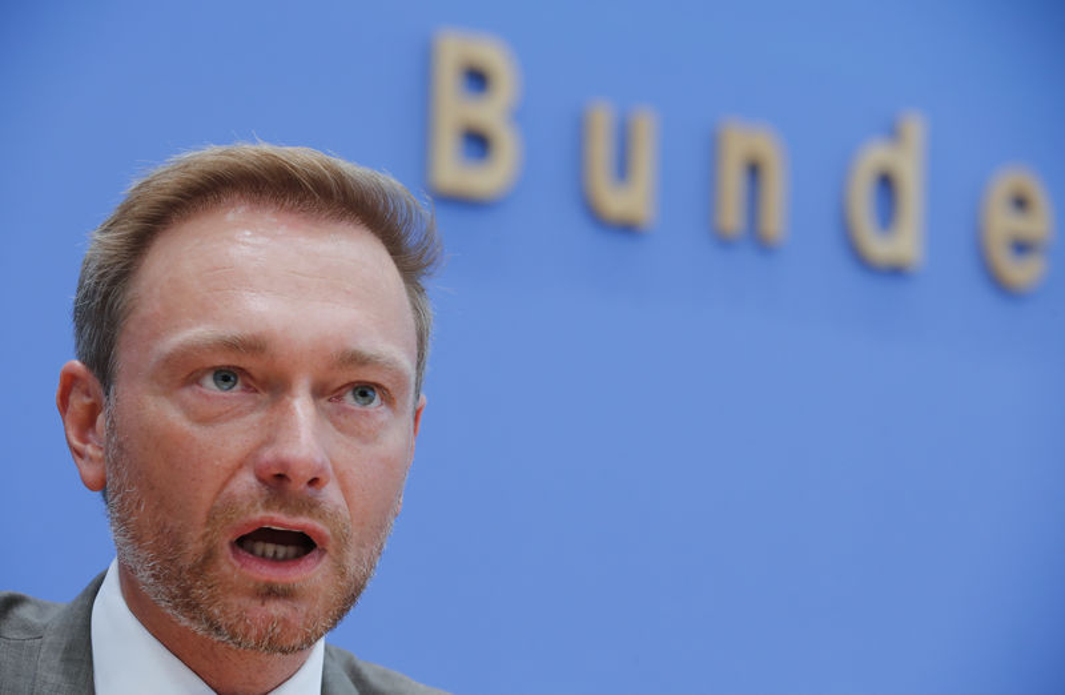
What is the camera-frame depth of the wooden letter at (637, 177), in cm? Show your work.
Opposite edges: (639, 107), (636, 229)
Physical size across the line of sight ≈ 24.8 cm
Size in pixels = √((639 - 636)² + (229 - 107)²) = 122 px
Focal length ≈ 1130 px
Depth = focal length · physical size / size in pixels = 1130 · 24.8 / 122 = 229.7 cm
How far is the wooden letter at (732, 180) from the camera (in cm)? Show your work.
Opposite edges: (738, 121), (735, 239)
Physical size across the line of sight ≈ 25.6 cm
Size in pixels = √((738 - 735)² + (239 - 121)²) = 118 px
Depth = focal length · physical size / size in pixels = 1130 · 25.6 / 118 = 245.2 cm
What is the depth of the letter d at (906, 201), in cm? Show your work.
Opposite edges: (907, 112), (902, 271)
Physical size across the line of sight ≈ 36.9 cm
Size in pixels = √((907 - 902)² + (271 - 112)²) = 159 px
Depth = focal length · physical size / size in pixels = 1130 · 36.9 / 159 = 262.2 cm
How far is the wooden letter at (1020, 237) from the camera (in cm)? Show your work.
Opposite edges: (1016, 166), (1016, 293)
Physical size across the line of sight ≈ 31.5 cm
Size in pixels = 293 - 166 = 127 px
Depth = focal length · physical size / size in pixels = 1130 · 31.5 / 127 = 280.3 cm
